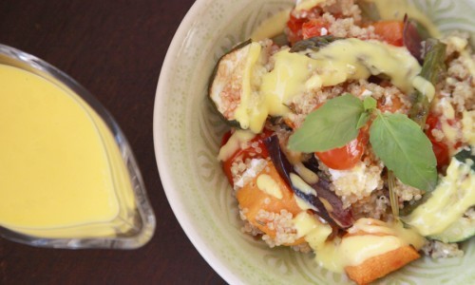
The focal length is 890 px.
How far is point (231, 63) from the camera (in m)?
0.426
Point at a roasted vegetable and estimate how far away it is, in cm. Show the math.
Location: (320, 187)
Endpoints: (264, 142), (349, 226)
Apparent span = √((349 − 264)² + (226 − 142)²) = 120 px
Real span ≈ 5.6 cm
Distance from the camera = focal length × real span / apparent span = 890 × 5.6 / 120 = 41.5 cm
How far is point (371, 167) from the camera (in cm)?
41.1
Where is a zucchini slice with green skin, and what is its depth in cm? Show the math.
Location: (234, 82)
Endpoints: (225, 121), (244, 42)
Apparent span = √((244 − 225)² + (121 − 42)²) = 81 px
Real span ≈ 3.9 cm
Distance from the camera = focal length × real span / apparent span = 890 × 3.9 / 81 = 42.9 cm
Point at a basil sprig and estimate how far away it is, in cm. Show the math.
Location: (382, 138)
Endpoints: (308, 117), (435, 161)
Apparent span = √((435 − 308)² + (161 − 117)²) = 134 px
Real span ≈ 6.0 cm
Distance from the camera = focal length × real span / apparent span = 890 × 6.0 / 134 = 39.9 cm
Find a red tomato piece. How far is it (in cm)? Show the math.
Location: (345, 153)
Endpoints: (324, 163), (367, 142)
Apparent span = √((367 − 324)² + (163 − 142)²) = 48 px
Real span ≈ 2.2 cm
Distance from the camera = focal length × real span / apparent span = 890 × 2.2 / 48 = 40.8 cm
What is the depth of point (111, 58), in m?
0.482
